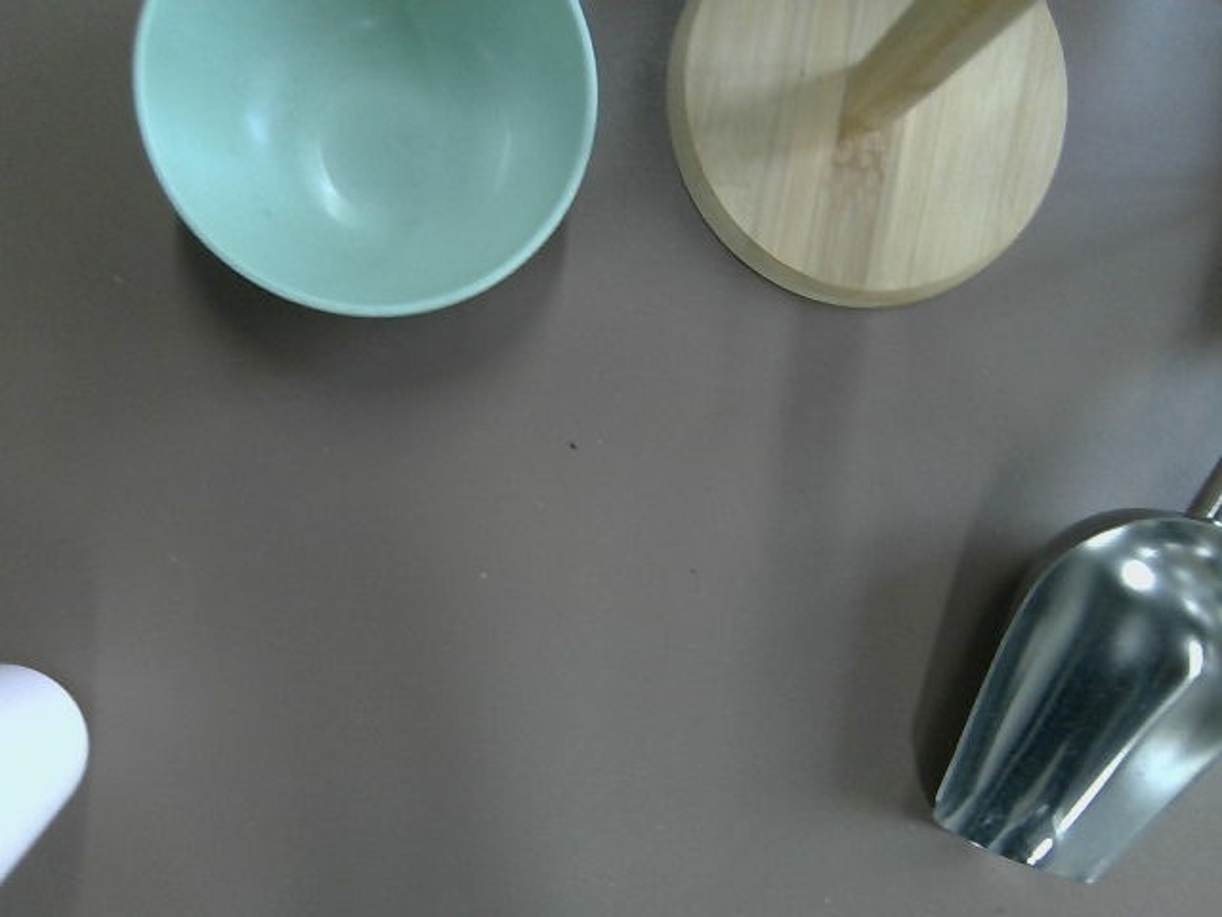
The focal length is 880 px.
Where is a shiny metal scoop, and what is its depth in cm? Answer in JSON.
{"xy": [1096, 715], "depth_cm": 32.1}
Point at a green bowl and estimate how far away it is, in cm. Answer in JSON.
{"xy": [375, 157], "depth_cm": 30.5}
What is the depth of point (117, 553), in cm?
31.6
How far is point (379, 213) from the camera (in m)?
0.31
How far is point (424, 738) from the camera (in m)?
0.33
